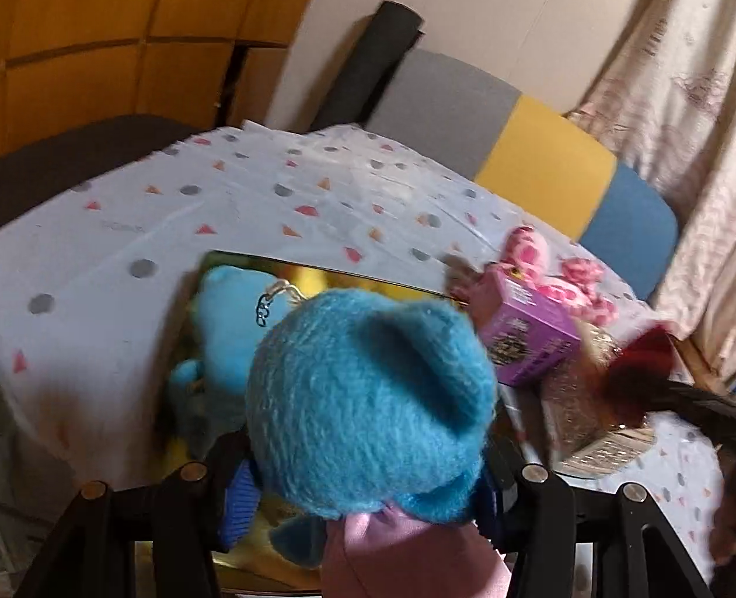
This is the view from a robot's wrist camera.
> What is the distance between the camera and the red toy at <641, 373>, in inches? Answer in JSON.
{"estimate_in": 7.3}
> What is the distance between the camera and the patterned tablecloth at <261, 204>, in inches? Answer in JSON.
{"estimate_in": 19.2}
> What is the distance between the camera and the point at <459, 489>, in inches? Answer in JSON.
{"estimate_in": 3.1}
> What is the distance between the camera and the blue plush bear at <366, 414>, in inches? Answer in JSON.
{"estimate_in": 3.0}
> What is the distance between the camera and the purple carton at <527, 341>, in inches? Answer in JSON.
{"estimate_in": 14.1}
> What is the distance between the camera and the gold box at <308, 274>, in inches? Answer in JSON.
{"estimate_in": 13.7}
